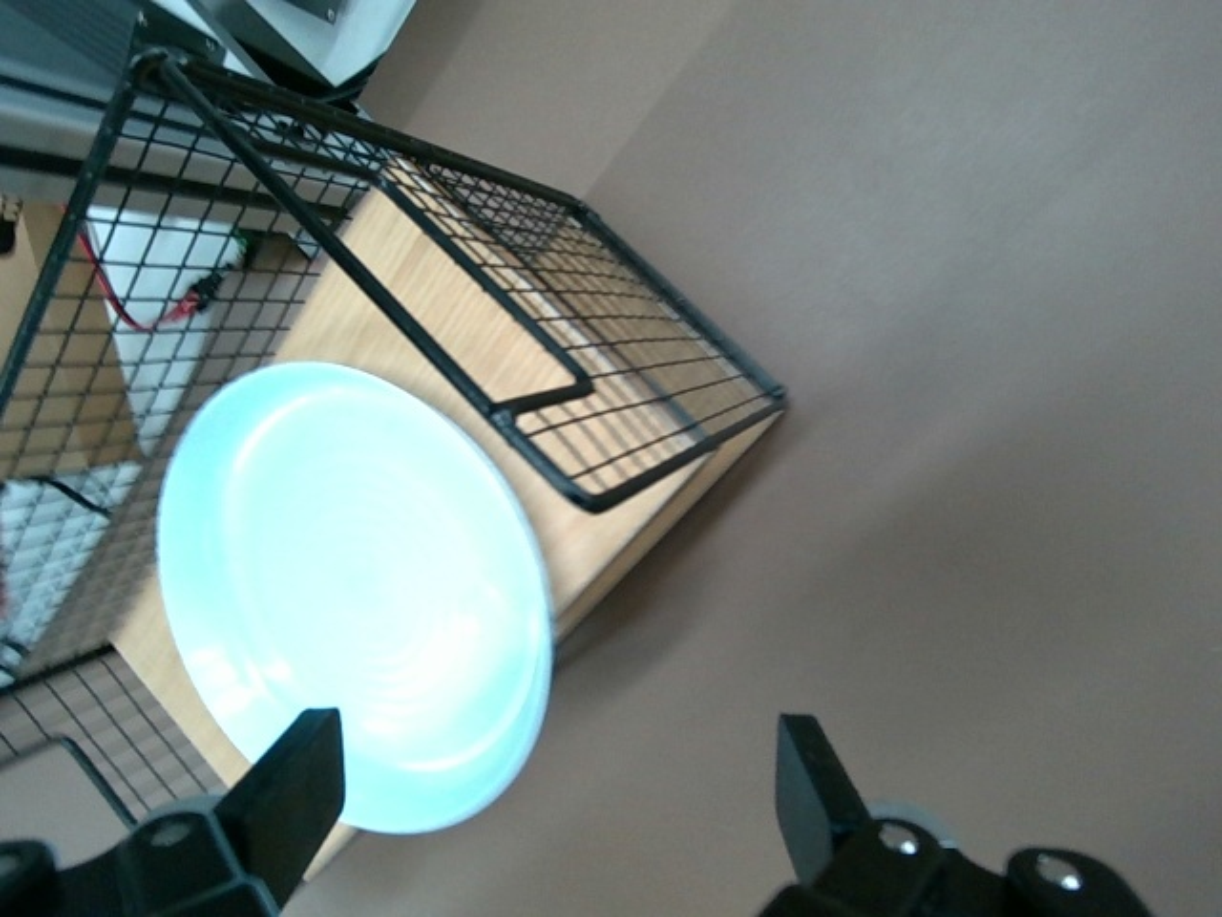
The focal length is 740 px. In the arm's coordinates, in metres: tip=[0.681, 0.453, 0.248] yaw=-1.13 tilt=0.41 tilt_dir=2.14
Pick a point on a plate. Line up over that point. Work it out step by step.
Plate: pixel (350, 562)
Going straight down, the gripper lands at: (780, 497)
Error right in the picture: about -0.138 m
Error up in the picture: about -0.001 m
Picture right, in the arm's axes = (cos(yaw), sin(yaw)) = (cos(-1.13), sin(-1.13)) = (0.427, -0.904)
Picture up, in the arm's axes = (-sin(yaw), cos(yaw)) = (0.904, 0.427)
Move = error right * picture right + error up * picture up = -0.138 * (0.427, -0.904) + (-0.001) * (0.904, 0.427) = (-0.060, 0.124) m
Goal = tip + move = (0.681, 0.453) + (-0.060, 0.124) = (0.621, 0.577) m
Length of the move = sqrt((-0.060)^2 + 0.124^2) = 0.138 m
Lined up to begin with (within 0.02 m)? 0.138 >= 0.02, so no
